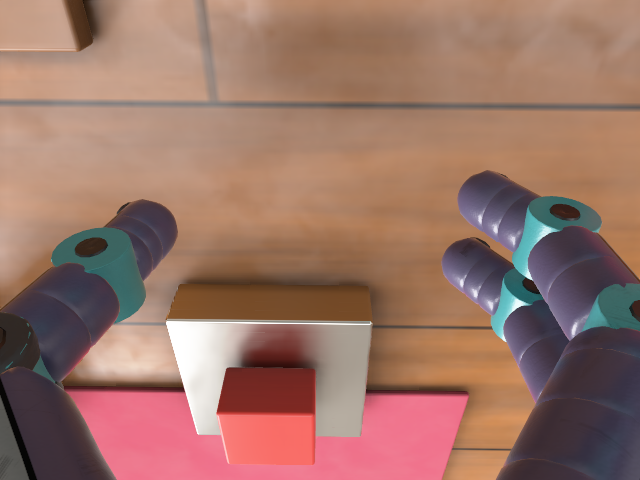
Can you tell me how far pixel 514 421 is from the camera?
343mm

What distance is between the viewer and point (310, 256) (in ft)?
0.827

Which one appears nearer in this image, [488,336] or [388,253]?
[388,253]

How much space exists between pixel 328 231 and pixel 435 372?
138 millimetres

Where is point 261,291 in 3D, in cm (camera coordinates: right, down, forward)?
(-3.3, 2.9, 25.8)

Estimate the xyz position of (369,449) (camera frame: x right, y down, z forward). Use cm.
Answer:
(3.8, 16.3, 35.6)

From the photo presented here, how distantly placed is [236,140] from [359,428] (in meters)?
0.200

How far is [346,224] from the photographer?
9.41 inches

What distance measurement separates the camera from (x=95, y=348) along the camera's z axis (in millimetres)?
300

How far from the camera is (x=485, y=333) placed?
0.940 feet

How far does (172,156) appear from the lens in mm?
217

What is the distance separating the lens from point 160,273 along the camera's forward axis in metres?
0.261

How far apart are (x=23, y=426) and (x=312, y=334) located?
0.189m

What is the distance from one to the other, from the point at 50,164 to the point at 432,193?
18.6 cm

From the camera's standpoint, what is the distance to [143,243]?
0.103 meters

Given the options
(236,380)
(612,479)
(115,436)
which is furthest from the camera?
(115,436)

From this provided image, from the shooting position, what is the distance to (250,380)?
246 millimetres

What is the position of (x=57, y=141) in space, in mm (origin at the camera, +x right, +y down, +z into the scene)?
(-122, -46, 213)

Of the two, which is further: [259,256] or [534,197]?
[259,256]

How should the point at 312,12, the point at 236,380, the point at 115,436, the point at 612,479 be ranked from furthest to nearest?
the point at 115,436 → the point at 236,380 → the point at 312,12 → the point at 612,479

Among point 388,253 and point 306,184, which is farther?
point 388,253

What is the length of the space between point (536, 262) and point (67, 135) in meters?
0.208

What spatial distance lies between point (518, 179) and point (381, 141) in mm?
71
